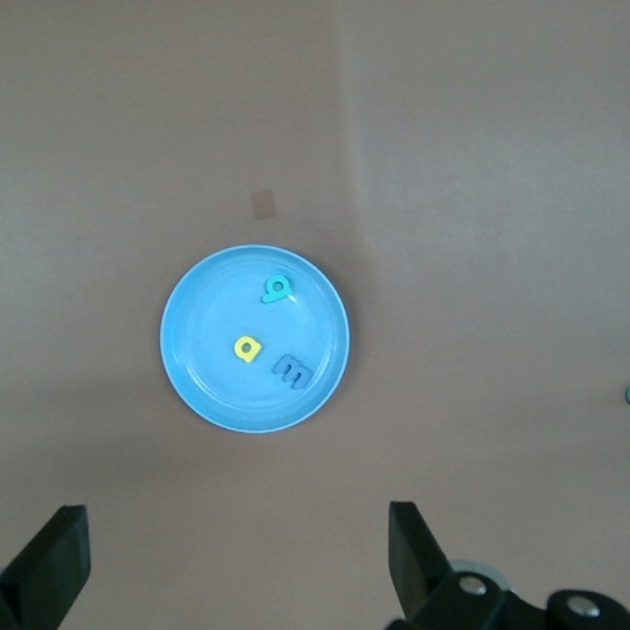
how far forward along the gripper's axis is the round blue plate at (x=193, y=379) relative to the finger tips around 15.1 inches
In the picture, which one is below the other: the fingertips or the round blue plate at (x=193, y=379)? the fingertips
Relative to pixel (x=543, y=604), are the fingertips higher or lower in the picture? higher
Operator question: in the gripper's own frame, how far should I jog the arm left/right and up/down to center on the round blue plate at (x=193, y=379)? left: 3.0 inches, then down: 1.4 inches
